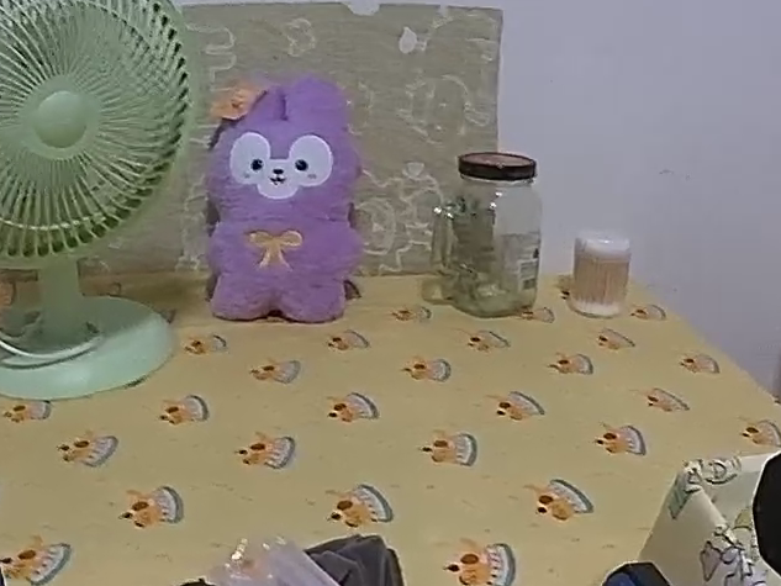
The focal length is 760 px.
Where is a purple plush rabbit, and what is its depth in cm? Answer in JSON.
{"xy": [285, 200], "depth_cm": 64.7}
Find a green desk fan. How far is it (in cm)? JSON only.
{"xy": [42, 151], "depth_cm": 43.7}
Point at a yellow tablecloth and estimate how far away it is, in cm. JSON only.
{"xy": [351, 459], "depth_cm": 46.8}
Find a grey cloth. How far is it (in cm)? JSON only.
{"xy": [363, 570], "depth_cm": 29.3}
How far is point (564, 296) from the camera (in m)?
0.727
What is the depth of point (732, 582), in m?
0.216
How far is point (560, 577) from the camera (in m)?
0.357
